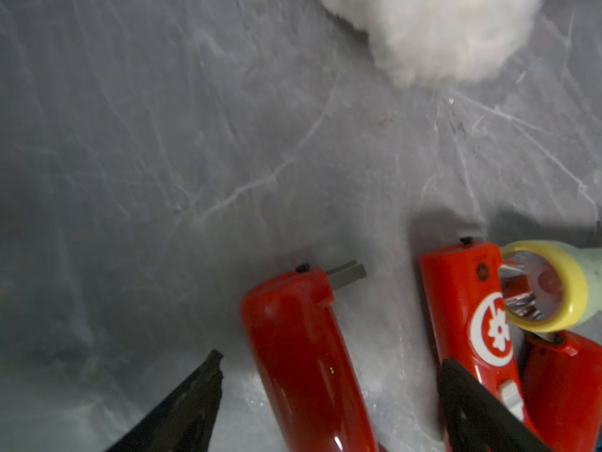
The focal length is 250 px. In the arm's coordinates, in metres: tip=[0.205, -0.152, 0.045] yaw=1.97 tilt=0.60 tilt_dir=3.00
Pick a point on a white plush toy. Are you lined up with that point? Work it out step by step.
White plush toy: at (436, 41)
Going straight down, the gripper lands at: (333, 367)
Offset right in the picture ≈ 0.030 m
Offset up in the picture ≈ 0.111 m
Picture right, in the arm's axes = (cos(yaw), sin(yaw)) = (cos(1.97), sin(1.97)) = (-0.389, 0.921)
Picture up, in the arm's axes = (-sin(yaw), cos(yaw)) = (-0.921, -0.389)
Move = offset right × picture right + offset up × picture up = 0.030 × (-0.389, 0.921) + 0.111 × (-0.921, -0.389) = (-0.114, -0.016) m
Target = tip + move = (0.205, -0.152) + (-0.114, -0.016) = (0.091, -0.168) m
Distance to move = √((-0.114)² + (-0.016)²) = 0.115 m
Lined up (within 0.02 m)? 0.115 ≥ 0.02, so no
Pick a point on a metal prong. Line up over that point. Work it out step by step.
Metal prong: at (343, 275)
Going straight down, the gripper lands at: (333, 367)
Offset right in the picture ≈ 0.014 m
Offset up in the picture ≈ 0.028 m
Picture right, in the arm's axes = (cos(yaw), sin(yaw)) = (cos(1.97), sin(1.97)) = (-0.389, 0.921)
Picture up, in the arm's axes = (-sin(yaw), cos(yaw)) = (-0.921, -0.389)
Move = offset right × picture right + offset up × picture up = 0.014 × (-0.389, 0.921) + 0.028 × (-0.921, -0.389) = (-0.031, 0.002) m
Target = tip + move = (0.205, -0.152) + (-0.031, 0.002) = (0.174, -0.150) m
Distance to move = √((-0.031)² + 0.002²) = 0.031 m
Lined up before moving (within 0.02 m)? 0.031 ≥ 0.02, so no
